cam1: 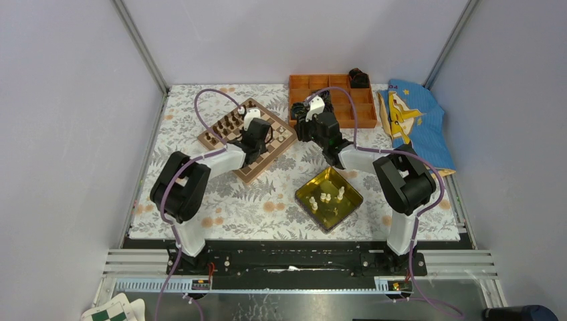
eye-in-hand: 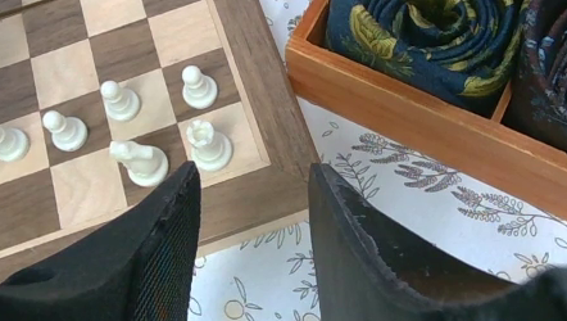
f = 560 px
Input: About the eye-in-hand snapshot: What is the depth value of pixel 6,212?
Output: 0.243 m
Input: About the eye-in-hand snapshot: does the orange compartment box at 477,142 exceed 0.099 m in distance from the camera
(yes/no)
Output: yes
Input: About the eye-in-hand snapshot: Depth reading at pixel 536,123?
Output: 0.205 m
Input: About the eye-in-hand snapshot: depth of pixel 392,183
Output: 0.261 m
